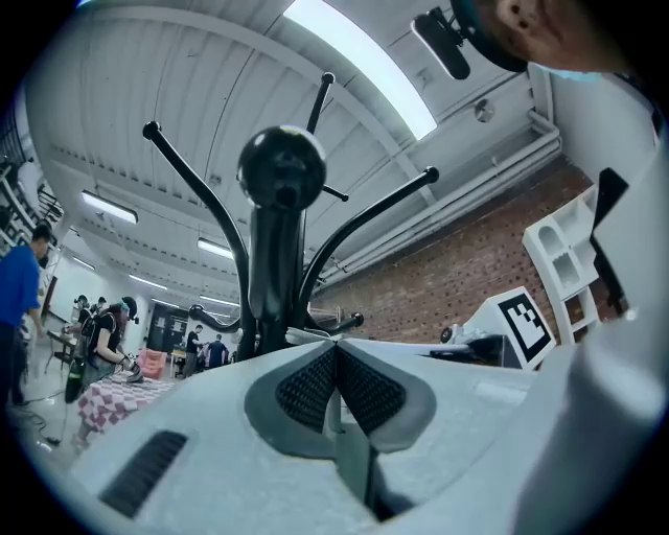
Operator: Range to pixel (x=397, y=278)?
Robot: Approximately 207.0 cm
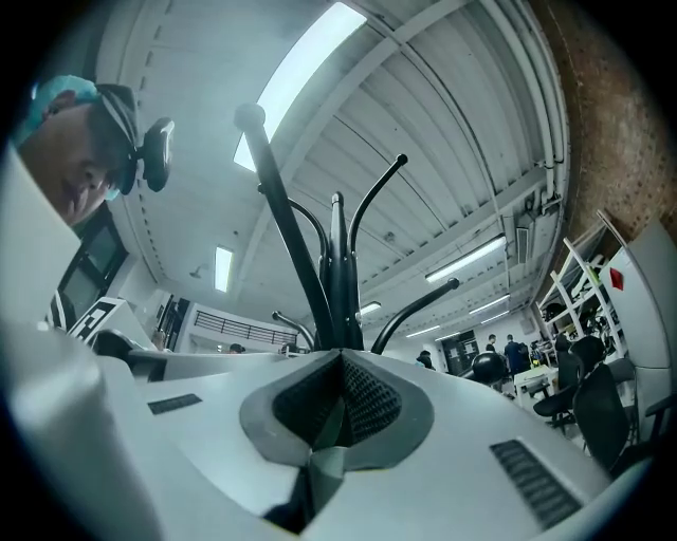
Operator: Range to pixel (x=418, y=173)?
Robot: Approximately 131.7 cm
